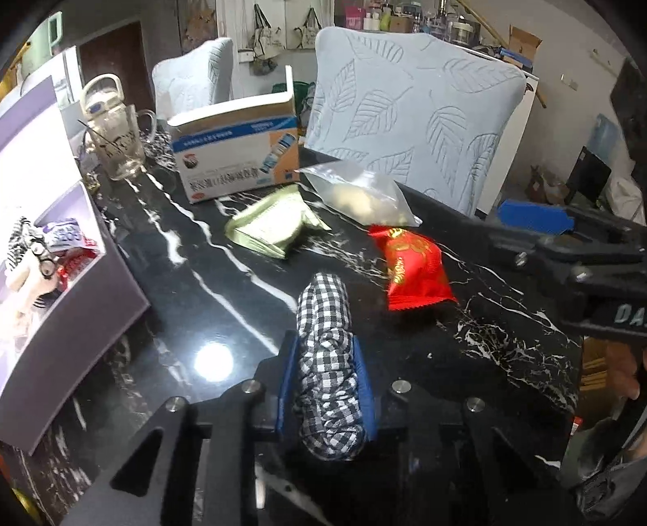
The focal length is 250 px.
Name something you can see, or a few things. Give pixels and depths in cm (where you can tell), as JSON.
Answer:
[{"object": "red snack packet", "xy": [413, 268], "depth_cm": 13.3}, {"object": "checkered cloth roll", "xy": [326, 357], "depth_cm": 9.9}, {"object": "lavender box", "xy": [99, 283]}]

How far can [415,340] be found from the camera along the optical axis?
0.454 ft

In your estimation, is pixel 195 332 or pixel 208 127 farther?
pixel 208 127

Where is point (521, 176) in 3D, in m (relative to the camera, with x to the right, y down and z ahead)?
(1.805, -0.813, 1.664)

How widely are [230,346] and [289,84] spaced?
8.51 inches

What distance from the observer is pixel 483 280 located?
168 mm

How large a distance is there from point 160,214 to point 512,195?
2.287 metres

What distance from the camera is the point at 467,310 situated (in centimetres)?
15.0

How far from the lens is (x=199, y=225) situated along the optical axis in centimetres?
20.5

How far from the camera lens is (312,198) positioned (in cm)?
22.8

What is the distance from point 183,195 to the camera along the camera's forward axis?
0.240m

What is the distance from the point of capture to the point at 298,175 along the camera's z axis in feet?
0.792

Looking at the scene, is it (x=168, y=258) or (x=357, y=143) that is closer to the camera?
(x=168, y=258)

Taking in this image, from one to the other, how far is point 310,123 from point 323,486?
0.606m

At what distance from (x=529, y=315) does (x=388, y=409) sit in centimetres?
16.0

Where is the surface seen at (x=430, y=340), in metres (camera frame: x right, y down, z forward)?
(0.065, 0.047, 0.138)

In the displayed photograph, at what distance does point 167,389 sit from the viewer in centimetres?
11.3

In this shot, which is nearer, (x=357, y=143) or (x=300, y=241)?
(x=300, y=241)
